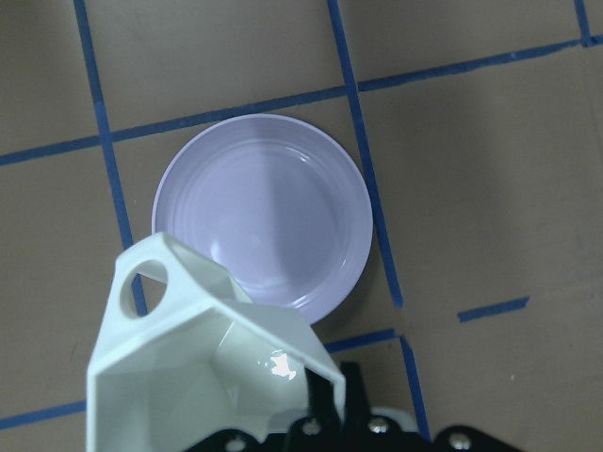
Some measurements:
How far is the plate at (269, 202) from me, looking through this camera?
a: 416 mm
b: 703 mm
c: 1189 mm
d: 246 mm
a
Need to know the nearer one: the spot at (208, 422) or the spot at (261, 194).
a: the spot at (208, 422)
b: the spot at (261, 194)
a
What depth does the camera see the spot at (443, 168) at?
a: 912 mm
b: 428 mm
b
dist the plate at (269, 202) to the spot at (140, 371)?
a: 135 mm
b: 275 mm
b
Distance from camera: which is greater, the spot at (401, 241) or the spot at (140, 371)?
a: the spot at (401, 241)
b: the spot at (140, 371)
a
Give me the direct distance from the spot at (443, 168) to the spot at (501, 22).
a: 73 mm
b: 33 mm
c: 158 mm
c
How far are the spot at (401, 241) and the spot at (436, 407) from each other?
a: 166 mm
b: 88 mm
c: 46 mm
a
